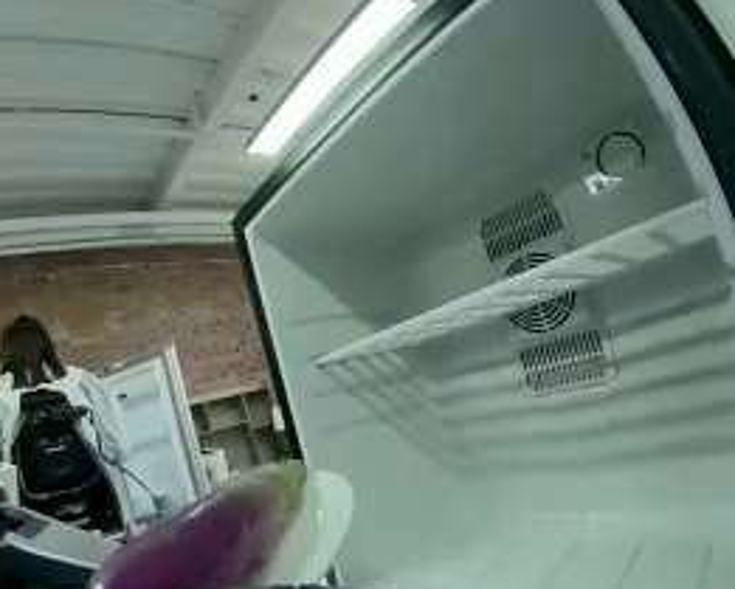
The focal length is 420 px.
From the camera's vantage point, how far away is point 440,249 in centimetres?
53.9

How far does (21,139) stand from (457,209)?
8.845 ft

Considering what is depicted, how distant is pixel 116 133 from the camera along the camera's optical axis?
236.6 cm

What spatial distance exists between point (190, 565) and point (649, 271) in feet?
1.386

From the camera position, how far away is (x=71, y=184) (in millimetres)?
2560

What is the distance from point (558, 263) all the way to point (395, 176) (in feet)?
0.647

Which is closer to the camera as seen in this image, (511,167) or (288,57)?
(511,167)

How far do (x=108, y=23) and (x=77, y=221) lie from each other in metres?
1.275

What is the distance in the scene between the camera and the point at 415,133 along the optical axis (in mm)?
360

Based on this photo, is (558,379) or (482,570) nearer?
(482,570)

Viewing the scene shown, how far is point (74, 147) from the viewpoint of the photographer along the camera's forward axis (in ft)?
7.499

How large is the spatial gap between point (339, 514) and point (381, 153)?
11.69 inches

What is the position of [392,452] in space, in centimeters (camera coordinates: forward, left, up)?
(47.5, -3.3, -18.2)

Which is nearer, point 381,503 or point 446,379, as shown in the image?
point 381,503

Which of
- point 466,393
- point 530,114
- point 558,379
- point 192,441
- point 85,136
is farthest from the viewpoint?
point 85,136

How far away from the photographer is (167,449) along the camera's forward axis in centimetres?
177.9

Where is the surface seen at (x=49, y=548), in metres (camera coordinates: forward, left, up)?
(0.157, 0.164, -0.126)

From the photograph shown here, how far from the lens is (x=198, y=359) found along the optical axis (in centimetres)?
301.3

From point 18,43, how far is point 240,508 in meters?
2.406

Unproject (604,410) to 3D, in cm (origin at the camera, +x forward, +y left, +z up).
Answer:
(40.1, -24.3, -10.8)

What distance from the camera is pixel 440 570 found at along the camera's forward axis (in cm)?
39.3

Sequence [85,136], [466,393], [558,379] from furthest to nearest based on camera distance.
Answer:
1. [85,136]
2. [466,393]
3. [558,379]

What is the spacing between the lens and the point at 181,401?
183.8cm
